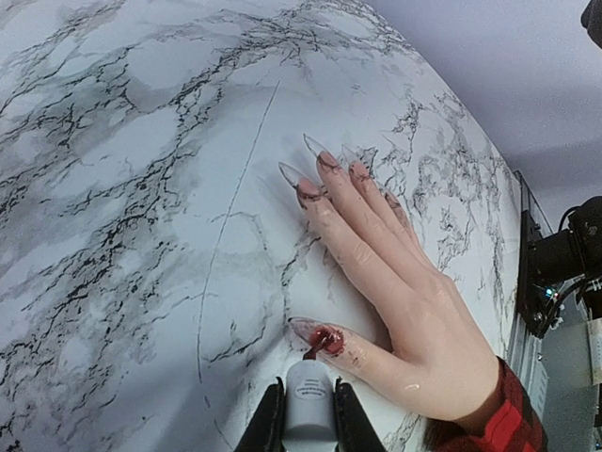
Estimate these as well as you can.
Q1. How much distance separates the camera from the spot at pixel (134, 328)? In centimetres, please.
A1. Approximately 10.3 centimetres.

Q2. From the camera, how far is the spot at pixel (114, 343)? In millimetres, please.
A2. Approximately 97 millimetres.

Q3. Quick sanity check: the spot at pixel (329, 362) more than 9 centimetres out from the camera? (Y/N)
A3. Y.

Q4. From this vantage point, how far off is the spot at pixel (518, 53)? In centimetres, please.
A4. Approximately 36.7 centimetres.

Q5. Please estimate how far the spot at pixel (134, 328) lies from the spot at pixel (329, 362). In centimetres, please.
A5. Approximately 8.7 centimetres.

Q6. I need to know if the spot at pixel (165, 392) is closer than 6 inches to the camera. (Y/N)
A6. Y.

